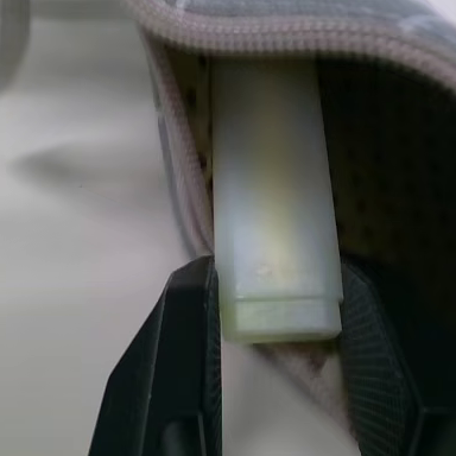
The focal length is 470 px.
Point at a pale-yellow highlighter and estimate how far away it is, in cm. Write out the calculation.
Pixel: (274, 185)
Edge pixels: (212, 203), (331, 197)
Span in pixels = √((331 - 212)² + (203 - 197)²) = 119 px
Real span ≈ 2.3 cm
Depth = focal length · real span / span in pixels = 470 · 2.3 / 119 = 9.1 cm
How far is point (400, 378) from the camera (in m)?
0.060
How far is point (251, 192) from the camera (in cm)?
8.8
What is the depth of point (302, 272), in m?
0.084
